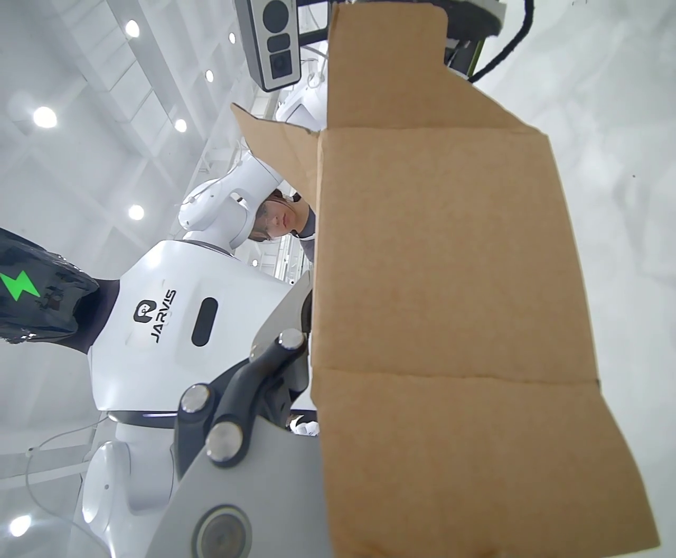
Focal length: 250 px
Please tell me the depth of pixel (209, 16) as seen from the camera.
about 4.79 meters

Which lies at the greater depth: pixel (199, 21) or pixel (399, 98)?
pixel (199, 21)

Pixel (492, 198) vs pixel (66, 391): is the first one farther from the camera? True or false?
false

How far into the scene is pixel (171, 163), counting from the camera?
about 4.83 meters

